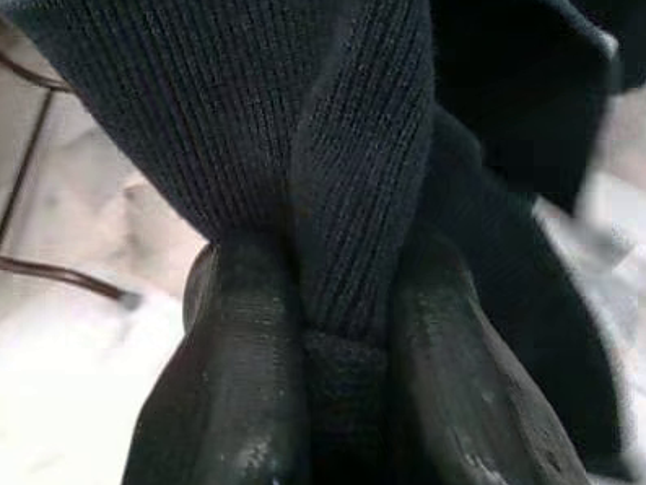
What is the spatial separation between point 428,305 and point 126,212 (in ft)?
3.689

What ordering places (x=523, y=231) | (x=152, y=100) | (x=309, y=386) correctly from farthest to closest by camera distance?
(x=523, y=231), (x=152, y=100), (x=309, y=386)

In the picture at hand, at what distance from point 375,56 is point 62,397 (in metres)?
0.965

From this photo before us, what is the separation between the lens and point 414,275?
73 millimetres

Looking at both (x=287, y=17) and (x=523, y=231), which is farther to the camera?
(x=523, y=231)

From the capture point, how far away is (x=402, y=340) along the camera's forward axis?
66mm

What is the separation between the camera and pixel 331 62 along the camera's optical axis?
79mm

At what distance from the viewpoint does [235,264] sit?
8.1 cm

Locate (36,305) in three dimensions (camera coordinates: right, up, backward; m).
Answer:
(-0.464, -0.101, -1.035)

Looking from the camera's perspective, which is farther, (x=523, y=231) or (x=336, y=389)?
(x=523, y=231)

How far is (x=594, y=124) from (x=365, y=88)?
0.064 meters

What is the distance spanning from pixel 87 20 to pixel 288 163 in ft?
0.106

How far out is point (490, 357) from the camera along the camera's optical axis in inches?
2.50

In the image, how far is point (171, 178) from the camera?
95 mm

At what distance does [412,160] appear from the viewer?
2.93 inches

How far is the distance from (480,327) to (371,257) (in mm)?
14

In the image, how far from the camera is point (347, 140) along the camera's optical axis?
0.249 feet

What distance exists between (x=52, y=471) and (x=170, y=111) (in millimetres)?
910

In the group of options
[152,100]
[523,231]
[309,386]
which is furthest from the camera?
[523,231]

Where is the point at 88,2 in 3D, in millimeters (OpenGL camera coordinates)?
(-30, 30, -80)

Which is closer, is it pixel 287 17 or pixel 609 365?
pixel 287 17

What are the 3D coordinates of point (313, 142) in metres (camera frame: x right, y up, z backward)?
(-0.001, 0.012, -0.079)

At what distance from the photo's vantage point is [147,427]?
0.062m
